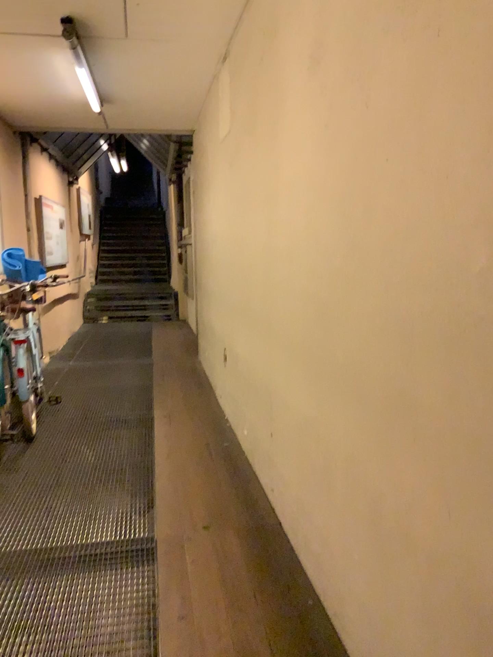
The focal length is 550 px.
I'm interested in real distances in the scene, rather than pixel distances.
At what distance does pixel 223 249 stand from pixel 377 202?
259cm

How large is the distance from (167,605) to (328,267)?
54.9 inches

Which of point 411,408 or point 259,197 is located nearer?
point 411,408

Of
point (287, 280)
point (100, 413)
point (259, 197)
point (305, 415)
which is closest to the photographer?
point (305, 415)

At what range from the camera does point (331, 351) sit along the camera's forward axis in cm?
181

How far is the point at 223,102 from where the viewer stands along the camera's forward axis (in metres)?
3.93

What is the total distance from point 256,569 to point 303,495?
1.30 ft

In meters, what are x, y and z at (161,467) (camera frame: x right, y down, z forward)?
(-0.52, 0.91, 3.39)

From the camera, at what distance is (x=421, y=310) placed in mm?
1232

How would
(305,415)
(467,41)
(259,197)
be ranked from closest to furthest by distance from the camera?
(467,41) → (305,415) → (259,197)

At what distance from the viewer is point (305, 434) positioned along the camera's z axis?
2.09 meters

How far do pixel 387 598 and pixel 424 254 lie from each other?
0.90 metres

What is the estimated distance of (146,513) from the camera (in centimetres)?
280

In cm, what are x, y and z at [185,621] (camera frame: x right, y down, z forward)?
(-22, 108, 197)

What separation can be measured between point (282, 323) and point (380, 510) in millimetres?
1053

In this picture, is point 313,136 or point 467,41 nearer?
point 467,41

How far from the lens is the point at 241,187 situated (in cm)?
330

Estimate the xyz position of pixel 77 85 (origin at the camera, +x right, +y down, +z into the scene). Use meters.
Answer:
(-1.16, -1.63, 3.75)

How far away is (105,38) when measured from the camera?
10.3 feet

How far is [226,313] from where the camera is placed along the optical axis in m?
3.88

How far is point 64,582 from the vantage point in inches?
87.0

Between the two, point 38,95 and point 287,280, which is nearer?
point 287,280

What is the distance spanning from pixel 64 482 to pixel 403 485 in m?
2.44
